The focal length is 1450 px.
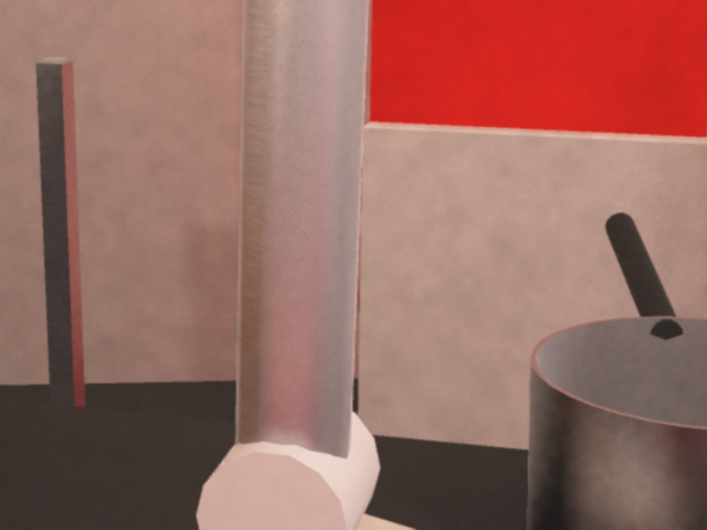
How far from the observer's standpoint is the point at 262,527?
602 mm

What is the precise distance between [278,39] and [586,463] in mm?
345

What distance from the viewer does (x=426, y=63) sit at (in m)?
2.30

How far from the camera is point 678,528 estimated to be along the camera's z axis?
775 millimetres

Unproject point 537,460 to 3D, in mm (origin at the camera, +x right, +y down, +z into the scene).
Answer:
(106, 113, 844)

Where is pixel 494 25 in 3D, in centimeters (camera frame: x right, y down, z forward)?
(21.9, -37.1, 226.6)

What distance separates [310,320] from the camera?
58.8 cm

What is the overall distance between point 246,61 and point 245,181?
48 mm

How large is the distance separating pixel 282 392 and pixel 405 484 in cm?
38.5

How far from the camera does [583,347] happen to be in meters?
0.93

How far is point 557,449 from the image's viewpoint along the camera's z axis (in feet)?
2.68

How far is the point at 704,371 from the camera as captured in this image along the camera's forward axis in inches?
37.35

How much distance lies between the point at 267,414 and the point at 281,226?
0.08m

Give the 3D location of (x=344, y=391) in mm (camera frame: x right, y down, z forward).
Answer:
(-4, 53, 609)

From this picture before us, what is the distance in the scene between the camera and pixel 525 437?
2.20 m

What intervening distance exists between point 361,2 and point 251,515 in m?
0.21

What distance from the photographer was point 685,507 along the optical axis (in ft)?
2.53

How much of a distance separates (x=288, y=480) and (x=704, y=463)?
268 millimetres
